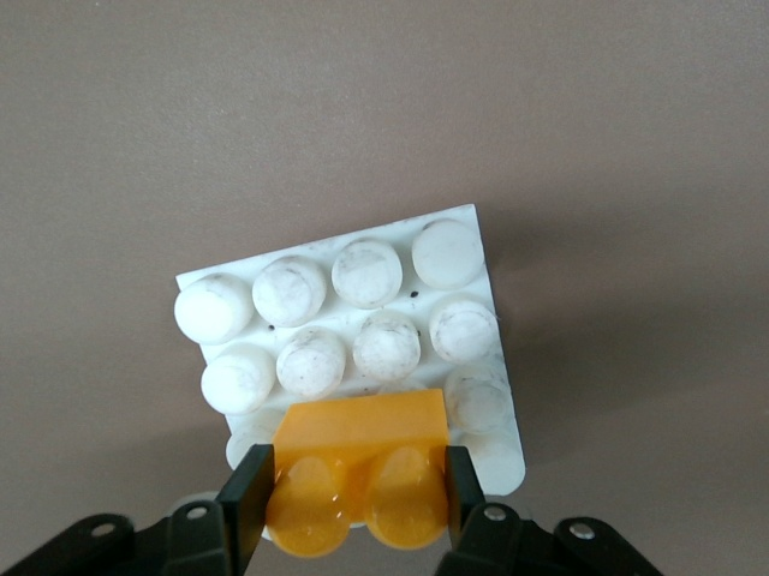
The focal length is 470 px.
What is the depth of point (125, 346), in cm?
20.6
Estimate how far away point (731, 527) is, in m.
0.226
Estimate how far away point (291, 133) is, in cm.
18.4
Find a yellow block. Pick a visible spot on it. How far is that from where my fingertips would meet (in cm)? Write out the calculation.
Where the fingertips would meet: at (359, 469), depth ≈ 16.4 cm
Yellow block: at (356, 459), depth ≈ 14.7 cm
Forward = object depth − fingertip depth = 14.7 − 16.4 = -1.7 cm
Right of the fingertips ≈ 0.0 cm
Down from the fingertips ≈ -1.0 cm
Distance = √(forward² + right² + down²) = √((-1.7)² + 0.0² + (-1.0)²) = 2.0 cm
